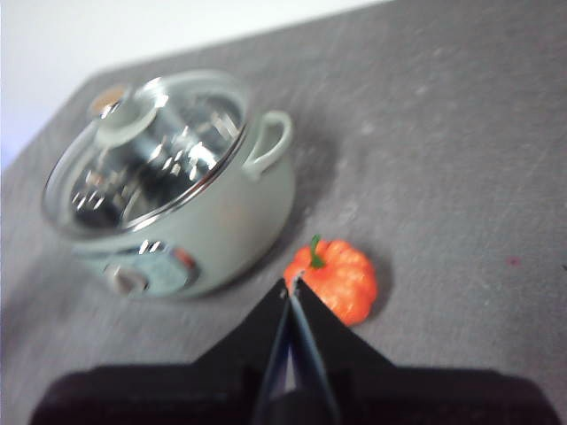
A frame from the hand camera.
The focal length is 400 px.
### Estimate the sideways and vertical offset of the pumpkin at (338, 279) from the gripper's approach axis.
4.0 cm right, then 10.0 cm down

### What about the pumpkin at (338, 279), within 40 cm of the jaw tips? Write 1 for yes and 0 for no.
1

